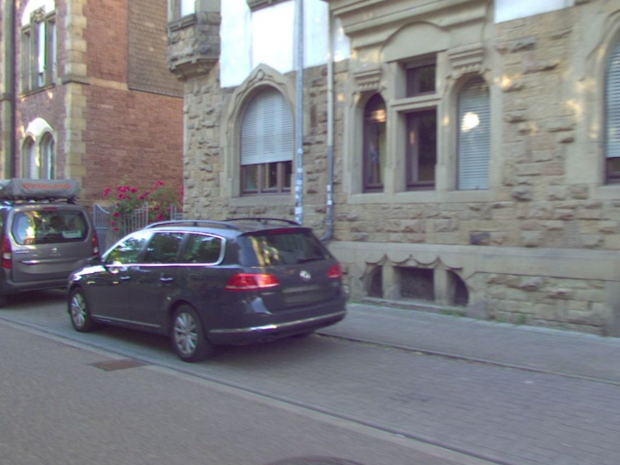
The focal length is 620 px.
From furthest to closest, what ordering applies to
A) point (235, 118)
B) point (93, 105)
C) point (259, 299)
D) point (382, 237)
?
point (93, 105), point (235, 118), point (382, 237), point (259, 299)

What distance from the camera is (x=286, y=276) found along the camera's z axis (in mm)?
6602

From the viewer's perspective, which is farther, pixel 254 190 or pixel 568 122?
pixel 254 190

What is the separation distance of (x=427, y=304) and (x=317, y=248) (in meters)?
2.98

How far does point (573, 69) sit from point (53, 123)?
15.8 m

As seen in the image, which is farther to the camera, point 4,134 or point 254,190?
point 4,134

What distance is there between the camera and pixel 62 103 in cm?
1850

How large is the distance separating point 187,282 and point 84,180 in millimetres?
12743

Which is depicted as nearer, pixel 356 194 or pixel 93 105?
pixel 356 194

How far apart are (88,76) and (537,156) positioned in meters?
14.5

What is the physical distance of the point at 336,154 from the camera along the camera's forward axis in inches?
416

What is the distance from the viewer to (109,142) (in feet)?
62.0

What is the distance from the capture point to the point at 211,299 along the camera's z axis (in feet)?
21.6

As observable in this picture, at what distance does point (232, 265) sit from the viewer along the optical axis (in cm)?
651

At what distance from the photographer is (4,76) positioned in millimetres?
21026

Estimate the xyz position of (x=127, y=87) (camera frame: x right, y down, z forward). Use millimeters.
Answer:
(-5464, -4264, 19265)

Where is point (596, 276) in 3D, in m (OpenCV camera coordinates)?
(3.46, 0.53, 7.23)

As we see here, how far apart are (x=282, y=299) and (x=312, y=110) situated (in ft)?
17.0

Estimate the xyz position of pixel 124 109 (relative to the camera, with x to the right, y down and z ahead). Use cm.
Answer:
(-553, -360, 1916)

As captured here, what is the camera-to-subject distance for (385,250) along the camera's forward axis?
967 cm

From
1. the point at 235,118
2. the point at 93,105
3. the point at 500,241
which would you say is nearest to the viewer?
the point at 500,241

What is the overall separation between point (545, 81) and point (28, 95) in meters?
17.1

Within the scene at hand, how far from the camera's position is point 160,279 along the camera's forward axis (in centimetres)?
721
